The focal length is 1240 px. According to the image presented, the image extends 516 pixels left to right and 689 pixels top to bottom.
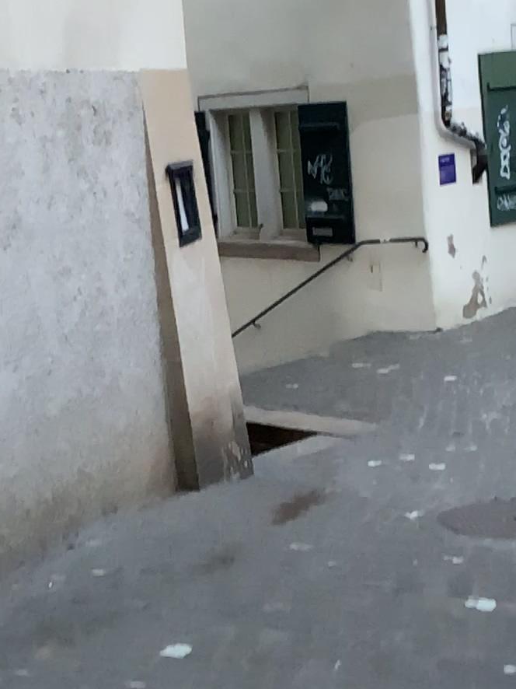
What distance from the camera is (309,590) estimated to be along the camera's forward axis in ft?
15.0

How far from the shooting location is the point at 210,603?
4469 mm

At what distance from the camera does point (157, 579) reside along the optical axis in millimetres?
4773

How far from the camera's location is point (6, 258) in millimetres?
4872

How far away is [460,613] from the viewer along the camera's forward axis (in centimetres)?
430
